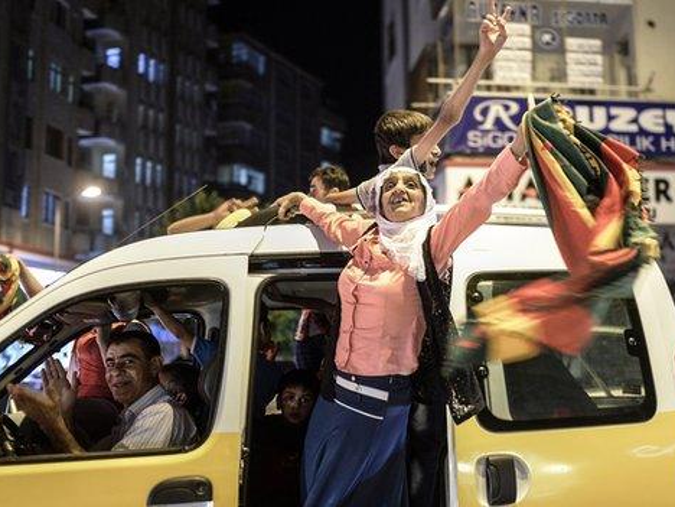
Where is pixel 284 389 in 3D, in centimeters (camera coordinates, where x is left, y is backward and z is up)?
(26, -373, -68)

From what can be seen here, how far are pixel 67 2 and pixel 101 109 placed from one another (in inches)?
333

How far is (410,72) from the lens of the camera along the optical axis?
62.0 ft

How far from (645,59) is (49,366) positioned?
1426cm

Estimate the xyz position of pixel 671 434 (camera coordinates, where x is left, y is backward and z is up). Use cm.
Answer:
(-124, -269, -67)

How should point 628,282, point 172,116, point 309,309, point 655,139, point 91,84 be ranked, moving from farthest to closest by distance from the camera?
point 172,116 → point 91,84 → point 655,139 → point 309,309 → point 628,282

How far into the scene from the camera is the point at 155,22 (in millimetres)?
51606

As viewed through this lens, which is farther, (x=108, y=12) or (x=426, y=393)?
(x=108, y=12)

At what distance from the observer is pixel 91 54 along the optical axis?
38145 millimetres

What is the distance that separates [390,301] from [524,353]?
0.48 metres

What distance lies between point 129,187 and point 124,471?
45.0 metres

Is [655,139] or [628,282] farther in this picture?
[655,139]

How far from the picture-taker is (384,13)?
907 inches

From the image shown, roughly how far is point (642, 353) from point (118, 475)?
1.98 meters

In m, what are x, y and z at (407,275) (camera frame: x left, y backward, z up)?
(-0.24, -2.57, -0.08)

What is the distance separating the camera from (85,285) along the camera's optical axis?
9.55 ft

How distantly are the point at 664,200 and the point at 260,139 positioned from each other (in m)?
57.9

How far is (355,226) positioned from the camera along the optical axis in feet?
9.15

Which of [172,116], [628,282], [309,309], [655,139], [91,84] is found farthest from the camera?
[172,116]

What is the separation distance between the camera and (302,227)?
3.04 metres

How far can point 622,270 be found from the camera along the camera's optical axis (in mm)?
2305

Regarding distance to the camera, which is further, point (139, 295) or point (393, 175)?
point (139, 295)

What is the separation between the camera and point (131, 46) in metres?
46.7
